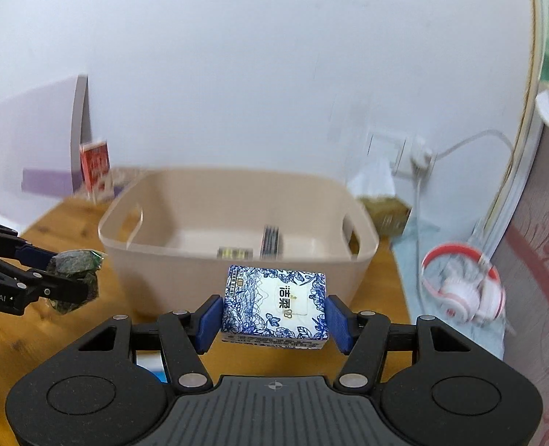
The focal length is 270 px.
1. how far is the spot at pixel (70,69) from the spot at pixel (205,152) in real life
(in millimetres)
approximately 555mm
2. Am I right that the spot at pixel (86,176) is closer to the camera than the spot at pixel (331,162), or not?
yes
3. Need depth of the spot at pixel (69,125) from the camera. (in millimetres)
approximately 582mm
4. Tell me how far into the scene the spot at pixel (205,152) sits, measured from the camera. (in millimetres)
approximately 642mm
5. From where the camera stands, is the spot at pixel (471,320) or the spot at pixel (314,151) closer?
the spot at pixel (471,320)
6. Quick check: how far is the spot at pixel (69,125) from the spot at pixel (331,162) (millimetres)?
approximately 728mm
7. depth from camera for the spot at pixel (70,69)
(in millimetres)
approximately 562mm
